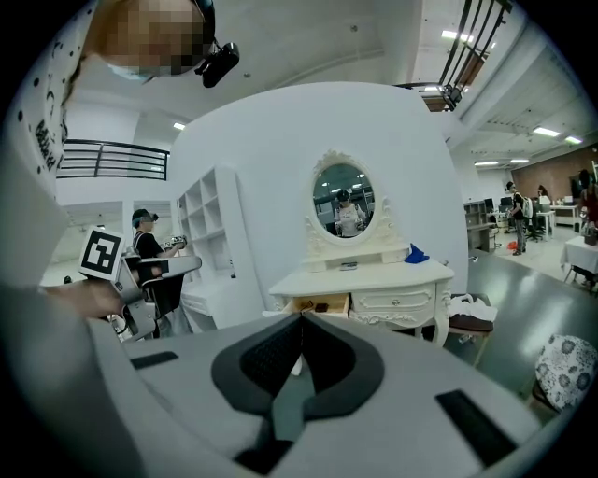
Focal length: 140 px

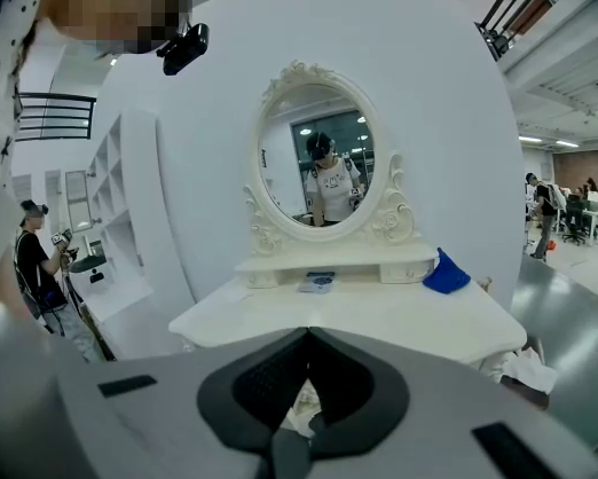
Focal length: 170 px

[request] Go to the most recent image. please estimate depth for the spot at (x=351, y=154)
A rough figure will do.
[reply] 584 mm
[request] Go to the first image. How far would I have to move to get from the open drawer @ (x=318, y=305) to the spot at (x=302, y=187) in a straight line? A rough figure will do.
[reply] 876 mm
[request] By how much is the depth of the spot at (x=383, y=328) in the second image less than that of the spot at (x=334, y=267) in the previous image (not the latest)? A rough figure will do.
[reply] 669 mm
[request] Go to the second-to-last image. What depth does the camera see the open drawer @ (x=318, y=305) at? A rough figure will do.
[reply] 768 mm
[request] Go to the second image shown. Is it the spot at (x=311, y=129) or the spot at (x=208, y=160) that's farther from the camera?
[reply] the spot at (x=208, y=160)
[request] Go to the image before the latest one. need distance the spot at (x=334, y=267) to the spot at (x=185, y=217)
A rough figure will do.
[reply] 1893 mm
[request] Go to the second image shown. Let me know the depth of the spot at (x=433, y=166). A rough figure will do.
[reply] 483 mm
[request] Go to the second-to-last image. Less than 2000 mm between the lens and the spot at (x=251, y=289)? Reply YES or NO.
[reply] YES
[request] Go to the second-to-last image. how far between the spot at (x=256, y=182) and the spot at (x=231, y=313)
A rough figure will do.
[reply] 1237 mm
